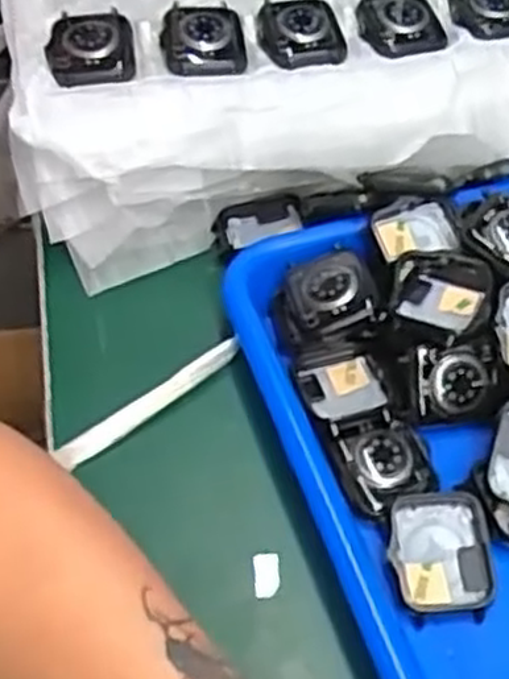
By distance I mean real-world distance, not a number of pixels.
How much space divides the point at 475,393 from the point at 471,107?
0.13m

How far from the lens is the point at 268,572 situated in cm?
35.9

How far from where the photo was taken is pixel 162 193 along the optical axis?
0.42 metres

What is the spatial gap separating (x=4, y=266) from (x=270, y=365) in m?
1.12

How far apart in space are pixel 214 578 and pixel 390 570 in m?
0.07

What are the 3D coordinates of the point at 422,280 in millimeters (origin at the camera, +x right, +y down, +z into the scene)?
(74, -26, 401)

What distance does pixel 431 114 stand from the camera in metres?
0.41

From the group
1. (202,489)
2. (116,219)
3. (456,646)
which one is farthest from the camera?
(116,219)

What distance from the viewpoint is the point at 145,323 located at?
0.42m

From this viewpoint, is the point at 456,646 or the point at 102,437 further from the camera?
the point at 102,437

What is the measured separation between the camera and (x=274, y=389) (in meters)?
0.38

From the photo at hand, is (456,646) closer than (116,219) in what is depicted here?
Yes

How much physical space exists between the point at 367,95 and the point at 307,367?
0.13 m

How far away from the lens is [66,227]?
42.4cm

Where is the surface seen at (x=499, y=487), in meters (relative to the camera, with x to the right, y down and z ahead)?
(0.096, 0.057, 0.362)

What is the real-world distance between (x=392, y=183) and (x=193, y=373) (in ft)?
0.42

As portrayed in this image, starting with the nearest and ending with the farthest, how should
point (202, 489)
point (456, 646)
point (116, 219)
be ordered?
point (456, 646) < point (202, 489) < point (116, 219)

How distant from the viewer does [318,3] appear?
1.425 ft

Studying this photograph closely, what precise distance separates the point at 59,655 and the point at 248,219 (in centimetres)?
23.9

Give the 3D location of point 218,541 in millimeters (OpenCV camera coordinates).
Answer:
(-13, 77, 365)

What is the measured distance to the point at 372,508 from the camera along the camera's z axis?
0.36 m

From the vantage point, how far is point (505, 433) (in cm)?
37.0
